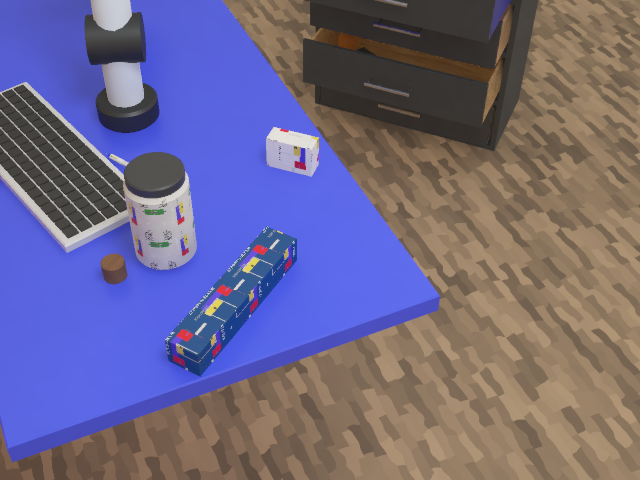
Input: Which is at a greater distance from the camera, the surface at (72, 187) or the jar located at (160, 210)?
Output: surface at (72, 187)
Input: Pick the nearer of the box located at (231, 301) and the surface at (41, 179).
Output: box located at (231, 301)
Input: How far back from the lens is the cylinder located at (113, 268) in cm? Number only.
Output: 109.6
